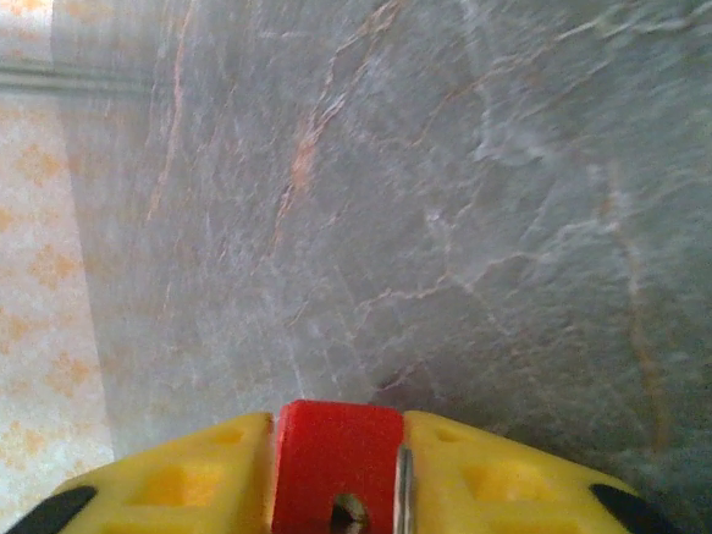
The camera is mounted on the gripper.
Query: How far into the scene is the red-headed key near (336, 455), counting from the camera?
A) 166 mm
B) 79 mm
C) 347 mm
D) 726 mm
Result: B)
